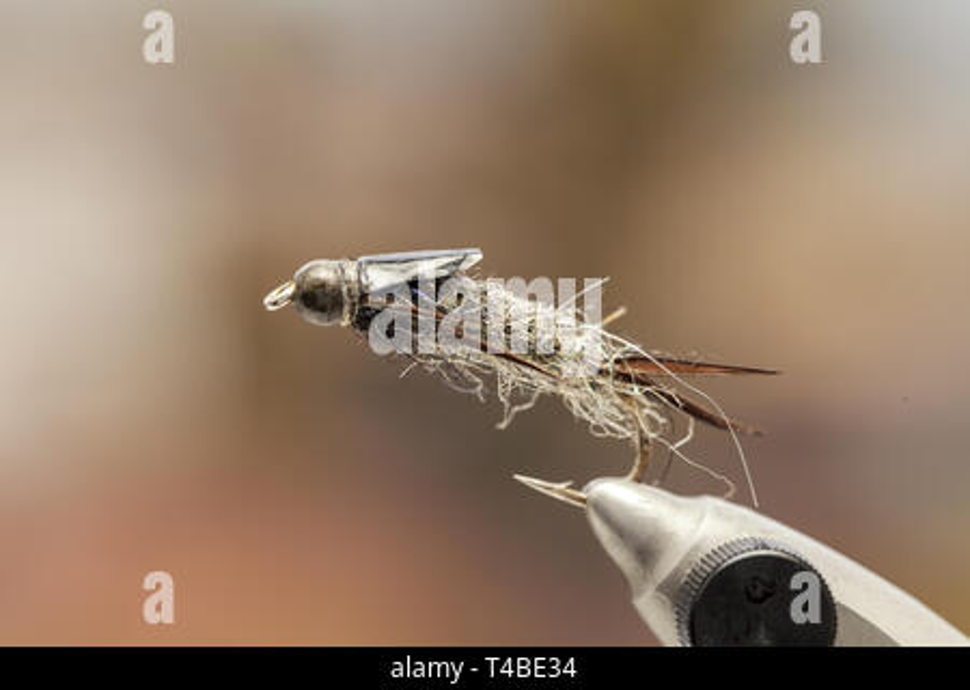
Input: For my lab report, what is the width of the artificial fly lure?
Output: Around 0.3in.
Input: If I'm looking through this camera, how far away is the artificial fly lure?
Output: Around 1.8in.
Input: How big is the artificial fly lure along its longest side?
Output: Around 0.7in.
